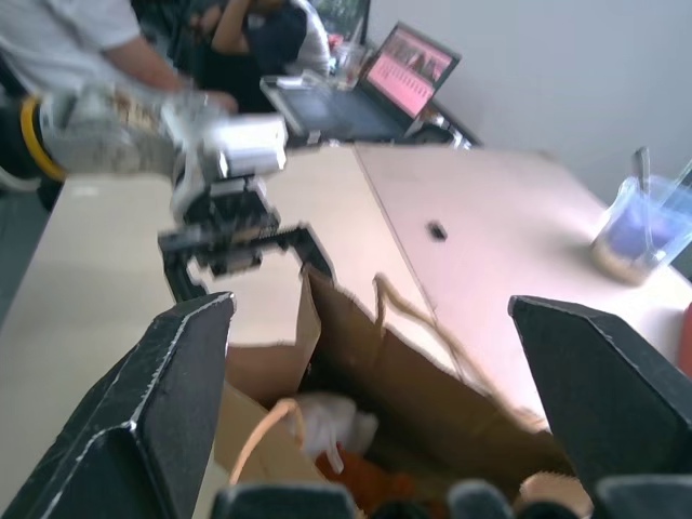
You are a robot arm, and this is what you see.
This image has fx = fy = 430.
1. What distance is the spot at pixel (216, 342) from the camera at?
The depth is 3.6 inches.
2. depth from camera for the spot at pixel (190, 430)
I'd estimate 2.8 inches.
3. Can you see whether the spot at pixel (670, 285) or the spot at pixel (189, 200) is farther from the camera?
The spot at pixel (670, 285) lies farther out.
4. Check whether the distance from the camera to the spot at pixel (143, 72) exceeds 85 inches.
no
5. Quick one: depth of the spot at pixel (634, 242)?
Close to 20.3 inches.
